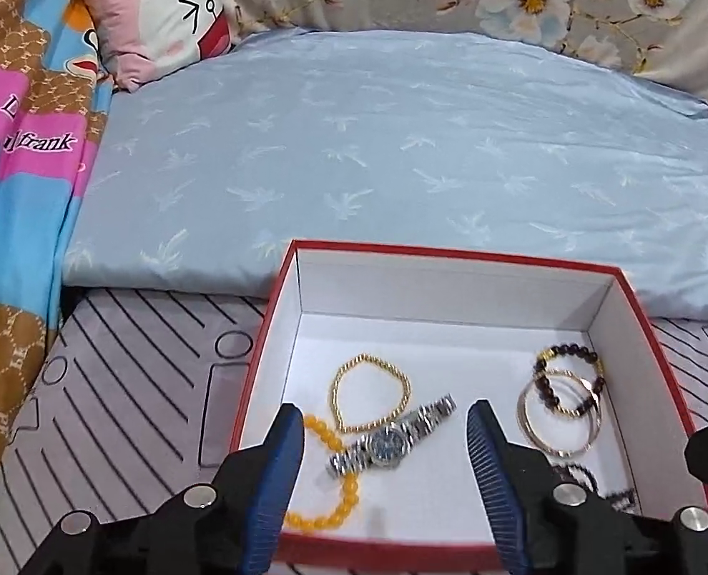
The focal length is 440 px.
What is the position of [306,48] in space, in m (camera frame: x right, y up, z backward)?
(-0.102, 0.484, -0.795)

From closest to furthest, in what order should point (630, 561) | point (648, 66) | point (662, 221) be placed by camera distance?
point (630, 561), point (662, 221), point (648, 66)

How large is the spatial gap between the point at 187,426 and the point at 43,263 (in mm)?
193

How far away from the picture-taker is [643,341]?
231 millimetres

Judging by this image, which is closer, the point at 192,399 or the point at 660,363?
the point at 660,363

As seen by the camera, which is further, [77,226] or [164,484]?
[77,226]

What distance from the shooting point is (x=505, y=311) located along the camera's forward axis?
303mm

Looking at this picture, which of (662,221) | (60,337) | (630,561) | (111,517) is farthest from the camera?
(662,221)

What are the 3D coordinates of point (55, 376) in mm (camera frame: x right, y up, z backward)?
(-219, -63, -263)

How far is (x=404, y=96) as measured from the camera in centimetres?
60.2

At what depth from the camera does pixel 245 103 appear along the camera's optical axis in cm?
55.1

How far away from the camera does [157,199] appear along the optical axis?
1.204ft

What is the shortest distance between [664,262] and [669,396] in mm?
190

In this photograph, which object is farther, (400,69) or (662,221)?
(400,69)

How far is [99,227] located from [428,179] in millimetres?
306

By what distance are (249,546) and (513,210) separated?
0.369 meters

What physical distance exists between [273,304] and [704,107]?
47.15 inches

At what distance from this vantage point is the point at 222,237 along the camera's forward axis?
327 millimetres

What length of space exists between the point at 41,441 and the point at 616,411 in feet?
1.262

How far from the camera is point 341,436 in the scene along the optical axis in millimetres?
246

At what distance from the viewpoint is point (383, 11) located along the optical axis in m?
0.860

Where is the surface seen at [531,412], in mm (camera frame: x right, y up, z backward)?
(113, -80, -257)

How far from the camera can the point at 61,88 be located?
0.448 meters
